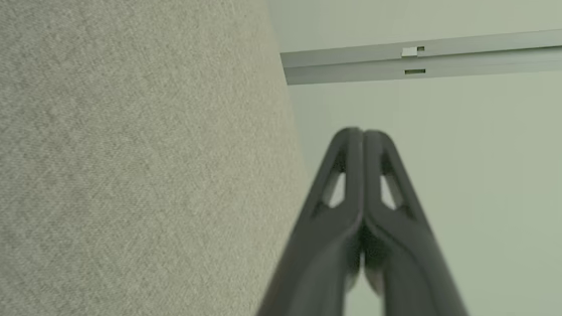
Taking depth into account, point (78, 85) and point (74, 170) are 3.2 cm apart.
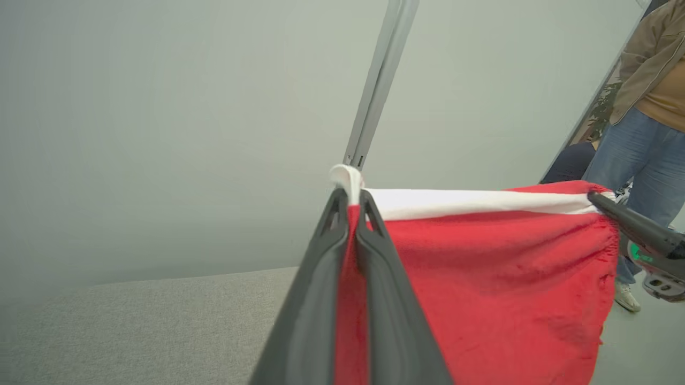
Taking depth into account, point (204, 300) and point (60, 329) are 15.6 cm apart.
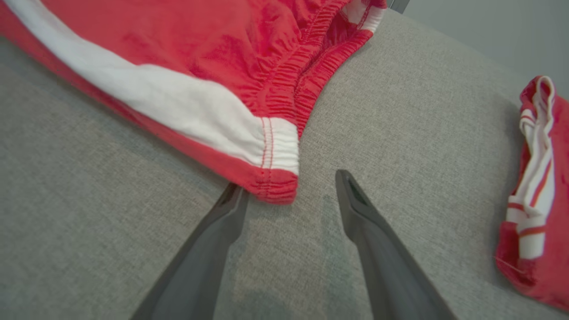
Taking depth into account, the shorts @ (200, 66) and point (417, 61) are 17.9 cm apart.
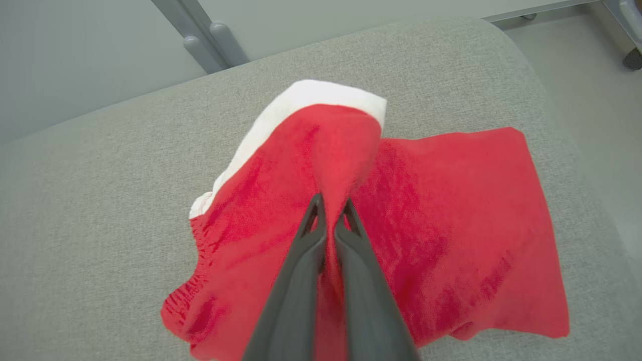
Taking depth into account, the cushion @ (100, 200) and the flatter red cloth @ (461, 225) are 32.5 cm apart.
